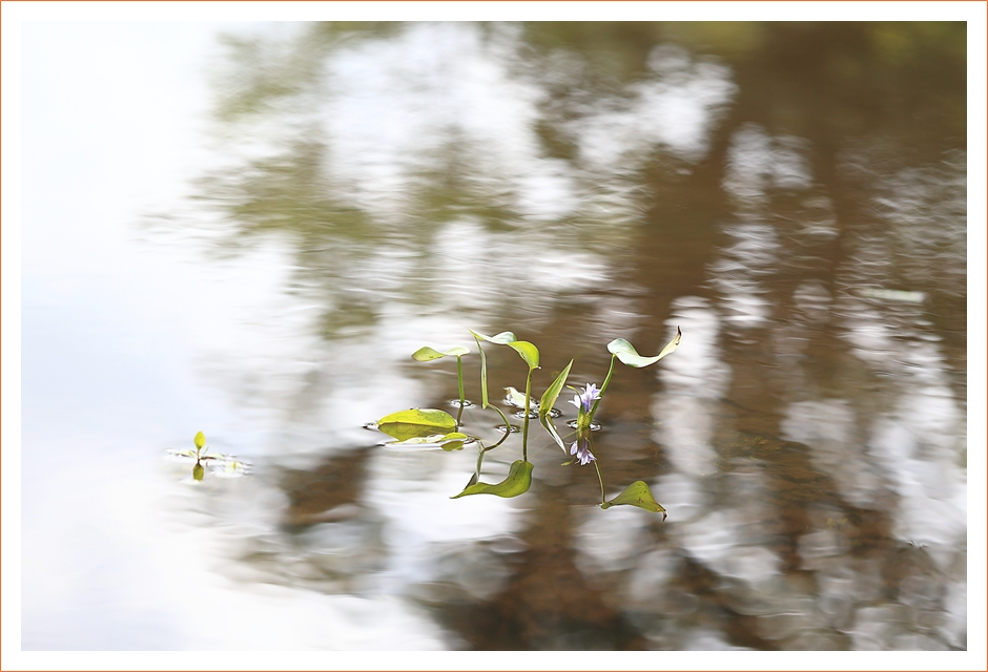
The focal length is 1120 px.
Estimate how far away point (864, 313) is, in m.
1.61
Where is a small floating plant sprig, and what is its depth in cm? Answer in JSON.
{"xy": [530, 408], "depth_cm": 134.3}
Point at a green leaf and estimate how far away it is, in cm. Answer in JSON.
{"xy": [431, 442], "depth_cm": 126.5}
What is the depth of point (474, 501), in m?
1.15
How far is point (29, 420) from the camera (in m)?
1.33
